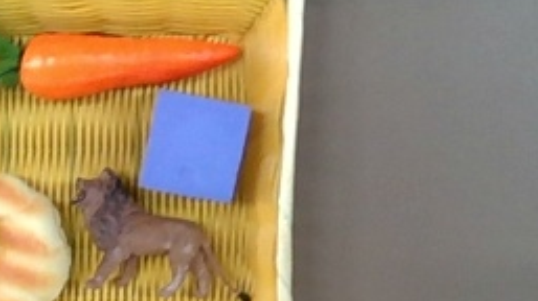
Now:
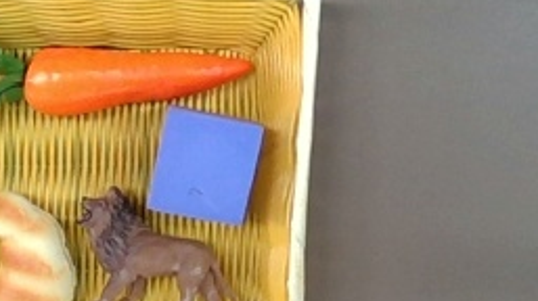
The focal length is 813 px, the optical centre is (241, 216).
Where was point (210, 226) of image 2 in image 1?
[200, 206]
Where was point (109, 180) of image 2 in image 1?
[103, 162]
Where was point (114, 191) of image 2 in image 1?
[107, 172]
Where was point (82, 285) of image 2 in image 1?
[77, 265]
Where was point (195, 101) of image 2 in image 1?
[185, 85]
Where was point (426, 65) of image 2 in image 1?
[407, 50]
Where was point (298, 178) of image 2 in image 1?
[285, 156]
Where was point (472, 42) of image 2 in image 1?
[451, 28]
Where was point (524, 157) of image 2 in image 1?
[503, 139]
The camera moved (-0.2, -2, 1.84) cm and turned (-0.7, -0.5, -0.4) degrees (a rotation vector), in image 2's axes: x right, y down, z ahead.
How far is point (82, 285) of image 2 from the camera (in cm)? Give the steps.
Same point in image 1: (77, 265)
Lens distortion: small
Corrected for the turn = (77, 265) rotated by (0.7, 0.5, 0.4) degrees = (84, 254)
Parallax in y = 254 − 285 = -31 px
Pixels from centre = 254 − 216 = 38 px
Depth = (focal length × move down − pixels from centre × move ahead) / parallax = (813 × (-2) − 38 × 1.84) / (-31) = (-1626 − 69.92) / (-31) = -1695.92 / (-31) = 54.7 cm
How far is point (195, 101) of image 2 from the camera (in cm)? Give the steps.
Same point in image 1: (185, 85)
Lens distortion: small
Corrected for the turn = (185, 85) rotated by (0.7, 0.5, 0.4) degrees = (193, 75)
Parallax in y = 75 − 101 = -26 px
Pixels from centre = 75 − 216 = -141 px
Depth = (focal length × move down − pixels from centre × move ahead) / parallax = (813 × (-2) − (-141) × 1.84) / (-26) = (-1626 − (-259.44)) / (-26) = -1366.56 / (-26) = 52.6 cm
